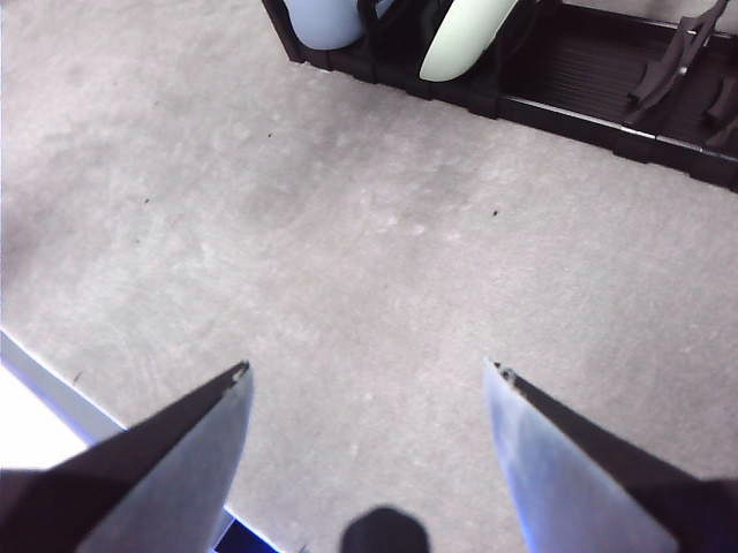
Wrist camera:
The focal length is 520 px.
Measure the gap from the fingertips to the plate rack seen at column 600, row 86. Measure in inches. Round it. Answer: 14 inches
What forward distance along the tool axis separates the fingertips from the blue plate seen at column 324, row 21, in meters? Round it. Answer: 0.32 meters
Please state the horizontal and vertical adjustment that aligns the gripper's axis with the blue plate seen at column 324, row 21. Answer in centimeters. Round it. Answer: left 4 centimeters, up 11 centimeters
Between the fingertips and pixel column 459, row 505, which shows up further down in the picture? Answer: pixel column 459, row 505
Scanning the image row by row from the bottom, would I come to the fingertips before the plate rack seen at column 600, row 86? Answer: yes
